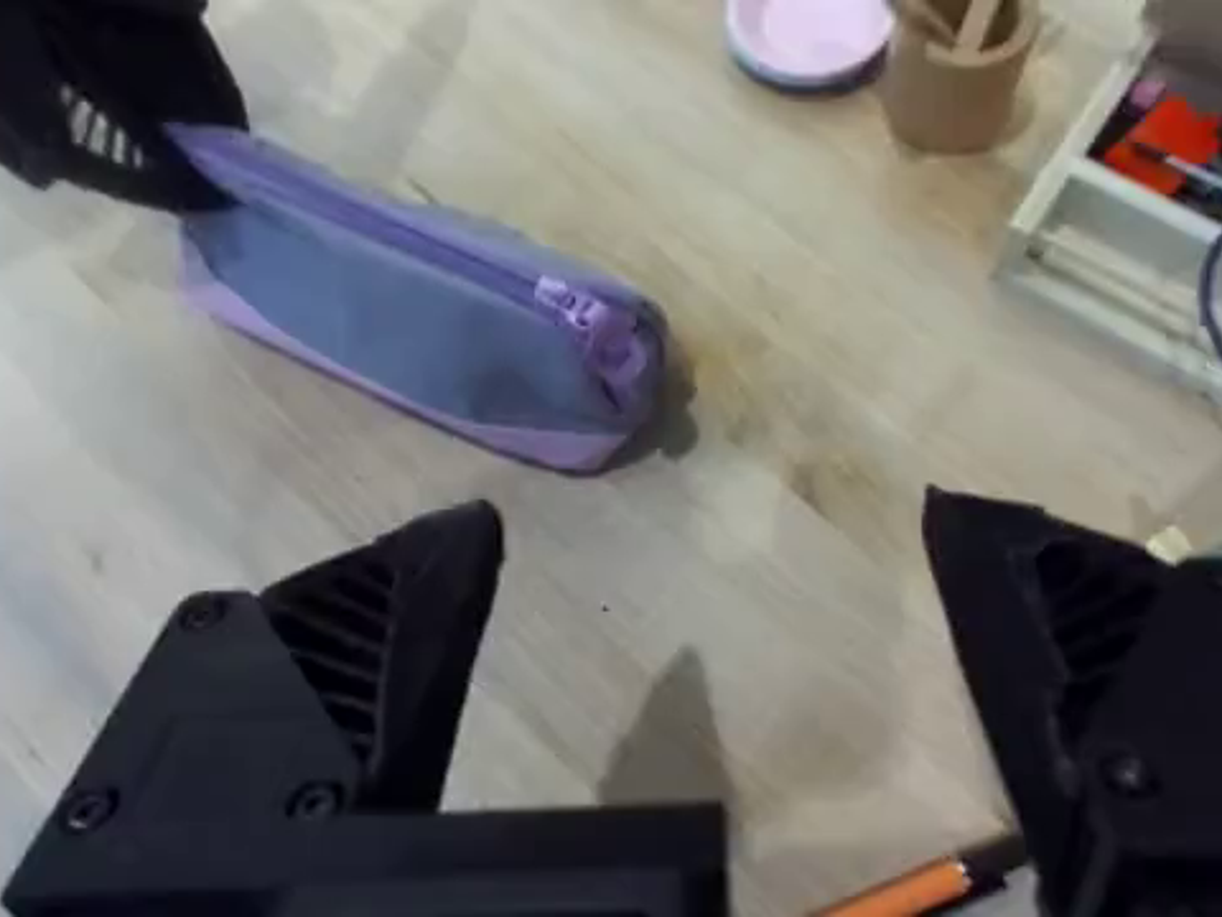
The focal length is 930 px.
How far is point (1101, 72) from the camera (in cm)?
43.9
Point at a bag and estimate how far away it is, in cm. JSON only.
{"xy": [490, 334], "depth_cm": 32.1}
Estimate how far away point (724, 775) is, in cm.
34.4
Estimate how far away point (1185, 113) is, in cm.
36.9
